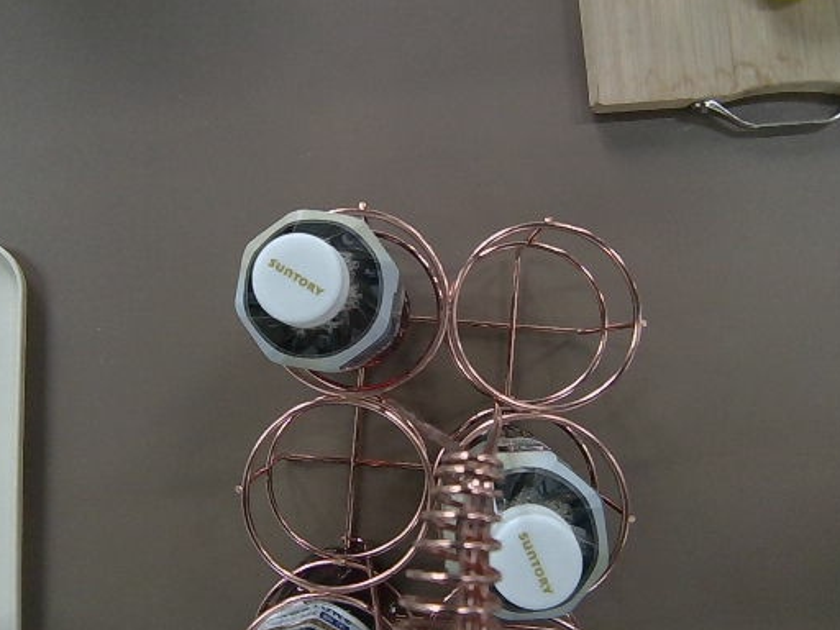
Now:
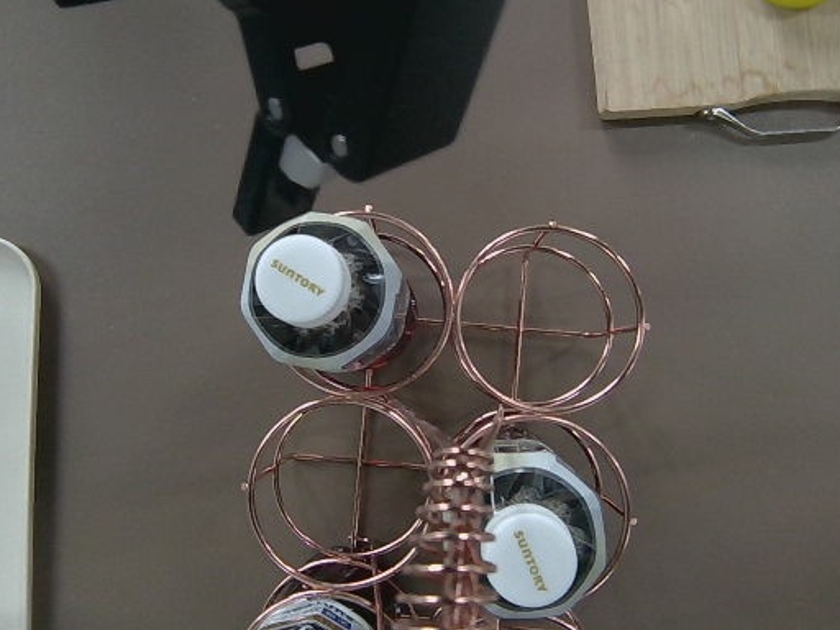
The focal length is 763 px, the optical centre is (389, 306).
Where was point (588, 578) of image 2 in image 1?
[590, 578]
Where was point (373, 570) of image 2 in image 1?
[368, 571]
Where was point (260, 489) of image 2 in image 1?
[254, 491]
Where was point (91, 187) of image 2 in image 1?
[77, 186]
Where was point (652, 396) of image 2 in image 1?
[647, 391]
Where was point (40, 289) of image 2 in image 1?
[26, 291]
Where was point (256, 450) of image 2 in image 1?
[250, 452]
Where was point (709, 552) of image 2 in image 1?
[706, 548]
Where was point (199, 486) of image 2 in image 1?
[191, 488]
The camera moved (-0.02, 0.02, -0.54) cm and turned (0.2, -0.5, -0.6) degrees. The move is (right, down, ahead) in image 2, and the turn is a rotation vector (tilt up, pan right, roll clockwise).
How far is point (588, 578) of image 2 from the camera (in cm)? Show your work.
In image 1: (590, 578)
Lens distortion: small
Corrected for the turn = (590, 578) rotated by (-0.2, 0.5, 0.6) degrees = (595, 584)
Shift in x = 595 - 588 = 7 px, too small to triangulate
Estimated depth: about 26.4 cm
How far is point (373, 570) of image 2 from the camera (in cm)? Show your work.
In image 1: (368, 571)
Lens distortion: small
Corrected for the turn = (368, 571) rotated by (-0.2, 0.5, 0.6) degrees = (372, 574)
Shift in y = 574 - 570 = 4 px, too small to triangulate
Estimated depth: about 38.5 cm
